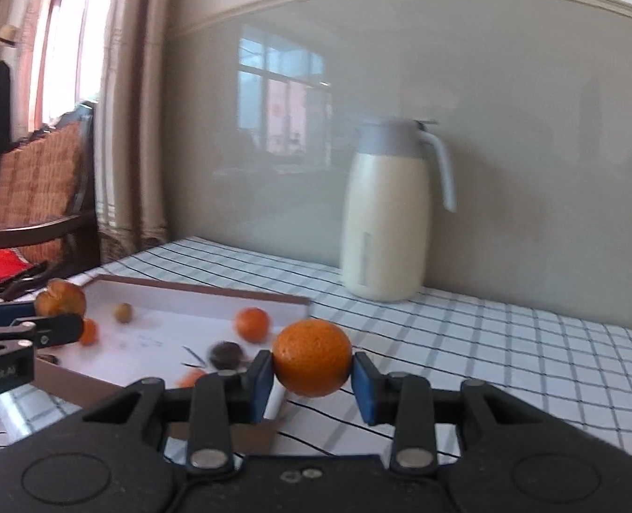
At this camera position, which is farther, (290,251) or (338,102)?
(290,251)

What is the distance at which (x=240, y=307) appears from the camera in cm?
43.2

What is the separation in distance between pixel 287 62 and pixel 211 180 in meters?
0.324

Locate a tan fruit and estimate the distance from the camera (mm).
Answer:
[123,312], 407 mm

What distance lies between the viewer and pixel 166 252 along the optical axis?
71.8cm

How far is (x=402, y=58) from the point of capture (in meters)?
0.517

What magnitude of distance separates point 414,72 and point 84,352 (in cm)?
63.7

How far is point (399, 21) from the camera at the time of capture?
499 mm

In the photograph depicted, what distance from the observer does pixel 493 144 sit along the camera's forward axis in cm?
48.5

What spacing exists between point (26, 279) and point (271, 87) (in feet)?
2.729

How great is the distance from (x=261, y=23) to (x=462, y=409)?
782 millimetres

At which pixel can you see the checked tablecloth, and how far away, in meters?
(532, 355), 0.370 meters

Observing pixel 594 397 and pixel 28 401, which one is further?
pixel 594 397

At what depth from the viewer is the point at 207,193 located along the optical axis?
2.610 ft

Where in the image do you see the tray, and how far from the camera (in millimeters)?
(208, 289), 438 millimeters

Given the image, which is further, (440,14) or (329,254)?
(329,254)

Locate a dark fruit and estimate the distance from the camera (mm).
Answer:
[226,354], 338 mm

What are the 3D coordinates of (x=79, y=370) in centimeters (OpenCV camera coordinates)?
(-26.4, 12.3, 30.8)

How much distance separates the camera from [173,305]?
0.447m

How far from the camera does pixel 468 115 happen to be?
492mm

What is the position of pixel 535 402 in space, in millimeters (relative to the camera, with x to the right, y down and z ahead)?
(231, 149, 290)
